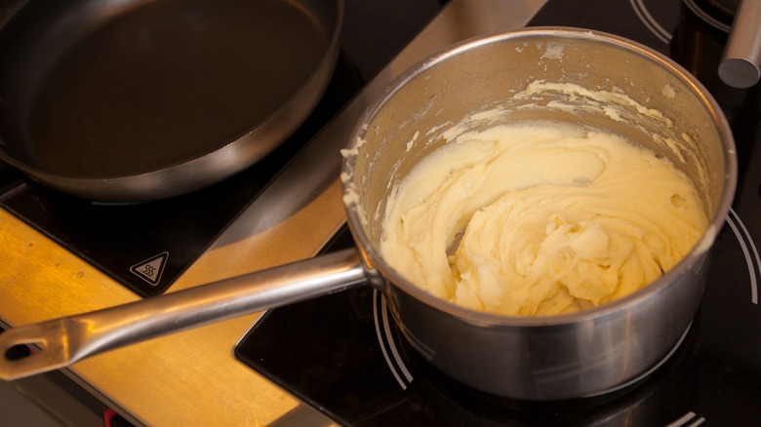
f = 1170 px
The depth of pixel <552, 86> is 641 millimetres.
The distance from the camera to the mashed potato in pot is 624 millimetres.
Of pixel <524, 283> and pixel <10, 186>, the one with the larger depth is pixel <10, 186>.
